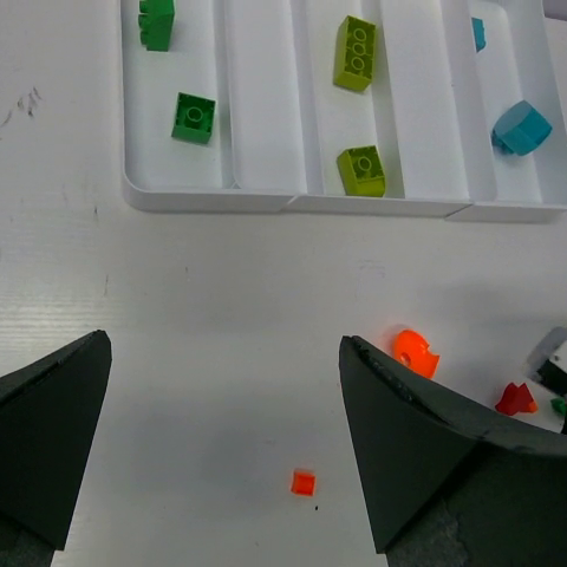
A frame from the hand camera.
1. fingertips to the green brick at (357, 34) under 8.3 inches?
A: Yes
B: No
B
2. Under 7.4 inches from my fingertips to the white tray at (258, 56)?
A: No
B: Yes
A
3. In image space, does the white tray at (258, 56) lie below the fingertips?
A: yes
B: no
B
